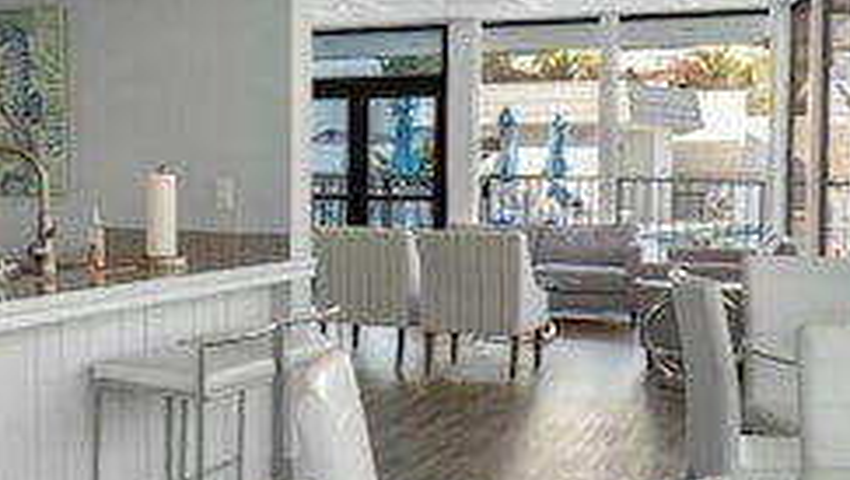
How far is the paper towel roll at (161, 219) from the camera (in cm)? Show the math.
Edges: (161, 167), (161, 261)
Physical size: about 31.3 cm
Size in pixels = 261 - 167 = 94 px
Focal length: about 1170 px
Distance = focal length * physical size / size in pixels = 1170 * 31.3 / 94 = 389.6 cm
